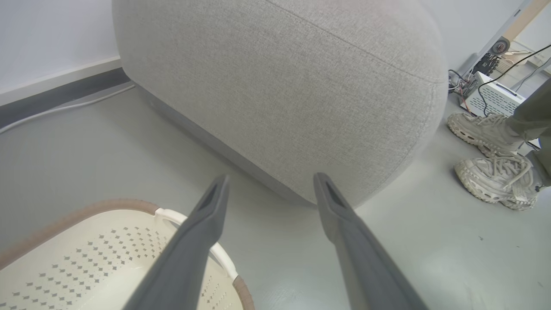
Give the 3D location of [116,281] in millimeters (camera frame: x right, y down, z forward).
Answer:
(-228, 167, 283)

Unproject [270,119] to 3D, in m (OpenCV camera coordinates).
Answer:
(-0.008, -0.061, 0.285)

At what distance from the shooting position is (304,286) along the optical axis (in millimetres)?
365

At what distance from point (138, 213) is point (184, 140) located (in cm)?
29.5

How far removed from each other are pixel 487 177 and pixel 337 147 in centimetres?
67.0

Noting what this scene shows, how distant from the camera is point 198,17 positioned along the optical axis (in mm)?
262

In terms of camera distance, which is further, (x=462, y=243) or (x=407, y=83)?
(x=462, y=243)

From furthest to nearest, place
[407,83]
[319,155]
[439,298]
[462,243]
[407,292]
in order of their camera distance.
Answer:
1. [462,243]
2. [439,298]
3. [319,155]
4. [407,83]
5. [407,292]

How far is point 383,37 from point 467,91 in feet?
3.952

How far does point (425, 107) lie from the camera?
0.227 m

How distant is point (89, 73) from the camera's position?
0.490m

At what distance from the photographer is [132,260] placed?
0.975 feet

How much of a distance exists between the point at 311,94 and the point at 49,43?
1.832ft

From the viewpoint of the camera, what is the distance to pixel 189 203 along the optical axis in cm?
39.8

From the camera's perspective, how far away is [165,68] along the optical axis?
33.4 cm

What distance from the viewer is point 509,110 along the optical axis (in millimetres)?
919

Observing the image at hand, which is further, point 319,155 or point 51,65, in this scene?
point 51,65

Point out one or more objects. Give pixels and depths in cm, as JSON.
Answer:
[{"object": "white perforated box", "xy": [490, 99], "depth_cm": 95.8}]
